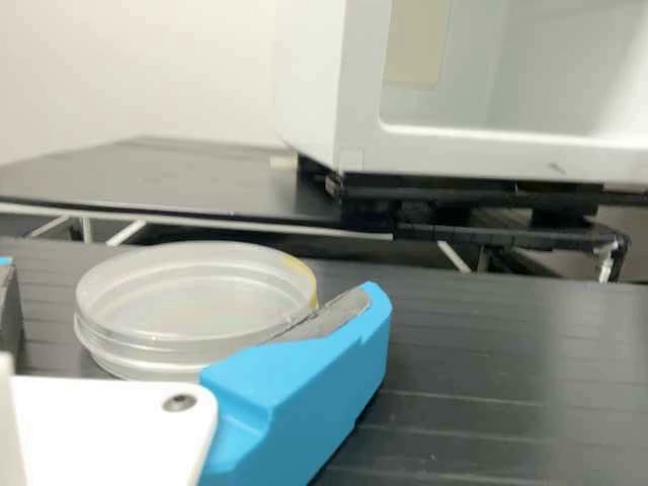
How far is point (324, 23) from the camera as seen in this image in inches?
14.69

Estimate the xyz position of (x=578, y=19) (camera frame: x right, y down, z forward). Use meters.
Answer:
(0.277, -0.242, 0.498)

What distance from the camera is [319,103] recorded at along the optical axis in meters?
0.397

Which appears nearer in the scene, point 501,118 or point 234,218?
point 234,218

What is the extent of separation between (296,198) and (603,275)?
11.10 inches

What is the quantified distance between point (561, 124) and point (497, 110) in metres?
0.130

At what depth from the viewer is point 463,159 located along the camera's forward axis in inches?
15.29

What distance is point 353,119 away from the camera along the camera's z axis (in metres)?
0.360

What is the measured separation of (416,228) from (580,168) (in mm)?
154

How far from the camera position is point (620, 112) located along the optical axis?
445mm

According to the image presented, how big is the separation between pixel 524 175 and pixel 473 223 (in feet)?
0.194

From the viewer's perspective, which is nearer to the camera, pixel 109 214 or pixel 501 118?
pixel 109 214

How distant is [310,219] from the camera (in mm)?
405

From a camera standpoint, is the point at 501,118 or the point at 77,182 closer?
the point at 77,182

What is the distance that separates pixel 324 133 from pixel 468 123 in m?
0.357

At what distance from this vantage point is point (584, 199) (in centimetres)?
40.9

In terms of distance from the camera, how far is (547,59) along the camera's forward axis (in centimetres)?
54.9

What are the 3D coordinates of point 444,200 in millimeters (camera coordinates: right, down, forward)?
(104, -36, 393)

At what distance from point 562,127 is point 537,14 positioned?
0.153 meters

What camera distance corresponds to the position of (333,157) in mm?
371

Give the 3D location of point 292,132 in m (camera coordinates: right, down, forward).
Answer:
(-0.034, -0.120, 0.499)
